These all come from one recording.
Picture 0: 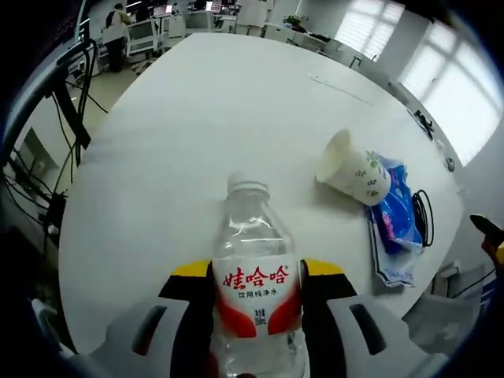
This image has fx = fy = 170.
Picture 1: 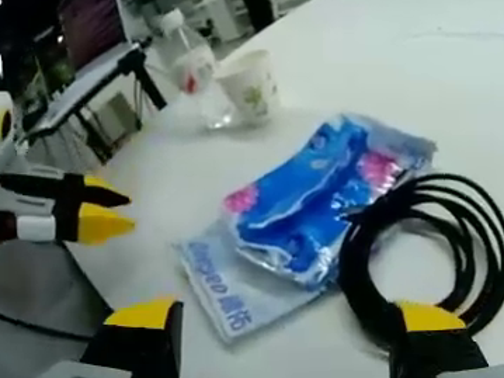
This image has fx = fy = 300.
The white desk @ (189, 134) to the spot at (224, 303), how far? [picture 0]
18.5 cm
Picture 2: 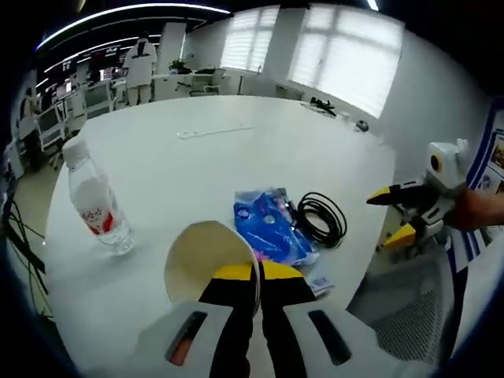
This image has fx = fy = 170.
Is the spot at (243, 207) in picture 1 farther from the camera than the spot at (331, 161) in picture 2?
no
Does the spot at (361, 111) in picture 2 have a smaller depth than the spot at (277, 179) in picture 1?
no
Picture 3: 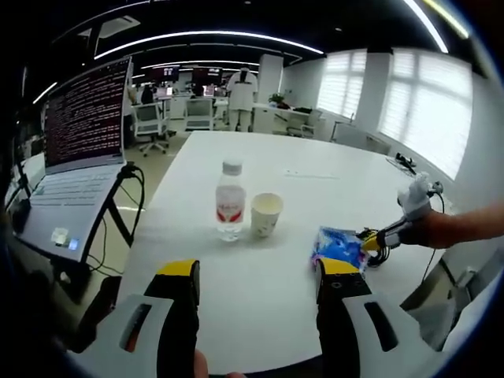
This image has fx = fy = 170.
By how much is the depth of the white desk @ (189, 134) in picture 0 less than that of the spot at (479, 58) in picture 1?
10.2 cm
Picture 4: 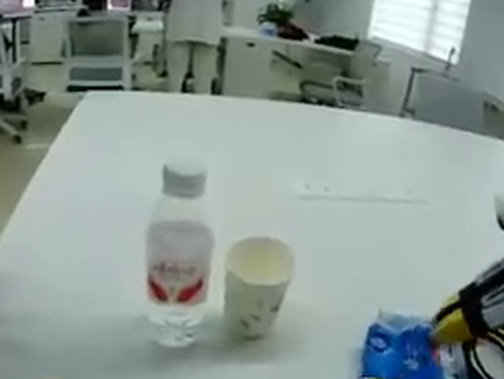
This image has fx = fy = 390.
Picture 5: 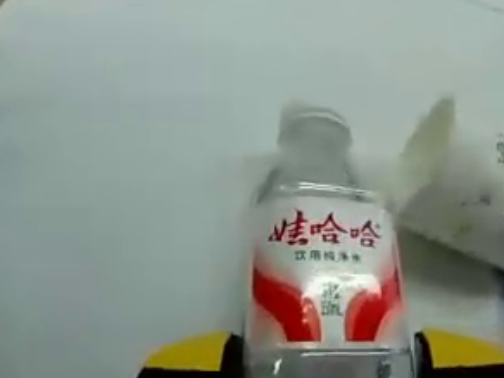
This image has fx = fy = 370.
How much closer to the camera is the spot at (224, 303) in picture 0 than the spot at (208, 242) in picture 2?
3.0 cm
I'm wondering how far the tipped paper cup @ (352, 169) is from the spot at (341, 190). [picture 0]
3.0 cm
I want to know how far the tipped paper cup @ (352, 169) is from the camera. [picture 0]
13.5 cm
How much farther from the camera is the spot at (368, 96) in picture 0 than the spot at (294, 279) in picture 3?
21.8 cm
